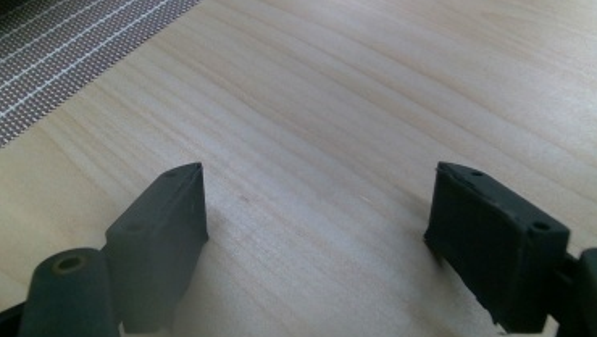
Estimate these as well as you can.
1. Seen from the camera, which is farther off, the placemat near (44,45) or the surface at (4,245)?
placemat near (44,45)
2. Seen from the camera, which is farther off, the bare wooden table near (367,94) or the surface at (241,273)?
bare wooden table near (367,94)
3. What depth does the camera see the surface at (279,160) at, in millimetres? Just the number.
118
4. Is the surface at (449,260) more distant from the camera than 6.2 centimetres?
yes
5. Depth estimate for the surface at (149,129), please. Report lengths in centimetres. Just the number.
12.3
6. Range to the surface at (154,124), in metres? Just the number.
0.124
